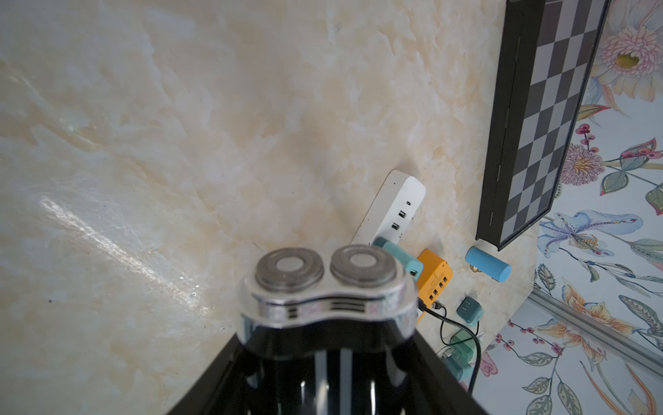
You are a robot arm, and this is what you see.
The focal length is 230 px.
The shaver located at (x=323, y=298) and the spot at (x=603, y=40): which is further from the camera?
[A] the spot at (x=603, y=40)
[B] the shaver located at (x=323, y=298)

A

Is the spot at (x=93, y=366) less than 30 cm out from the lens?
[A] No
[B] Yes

B

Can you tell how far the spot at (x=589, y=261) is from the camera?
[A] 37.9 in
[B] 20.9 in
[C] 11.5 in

B

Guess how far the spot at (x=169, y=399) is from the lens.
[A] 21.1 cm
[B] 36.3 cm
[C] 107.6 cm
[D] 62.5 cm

A

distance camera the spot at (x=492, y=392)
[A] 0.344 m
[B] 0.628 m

B

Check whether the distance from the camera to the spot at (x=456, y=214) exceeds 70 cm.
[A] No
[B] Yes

A

